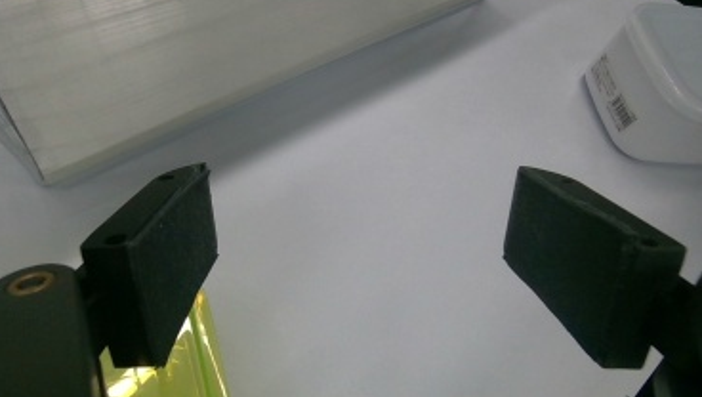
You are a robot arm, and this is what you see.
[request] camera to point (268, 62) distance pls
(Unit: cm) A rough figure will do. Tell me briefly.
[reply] Somewhere near 29 centimetres.
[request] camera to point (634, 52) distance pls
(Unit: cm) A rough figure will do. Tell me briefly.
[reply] Somewhere near 31 centimetres.
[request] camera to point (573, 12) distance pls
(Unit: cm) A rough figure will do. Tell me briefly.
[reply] Somewhere near 42 centimetres.
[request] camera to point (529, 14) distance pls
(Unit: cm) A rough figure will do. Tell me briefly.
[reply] Somewhere near 41 centimetres.
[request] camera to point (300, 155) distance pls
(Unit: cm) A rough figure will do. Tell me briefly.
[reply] Somewhere near 28 centimetres.
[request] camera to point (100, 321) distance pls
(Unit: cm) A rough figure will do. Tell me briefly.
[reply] Somewhere near 7 centimetres.
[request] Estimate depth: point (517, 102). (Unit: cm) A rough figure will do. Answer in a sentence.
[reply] Point (517, 102) sits about 34 centimetres away.
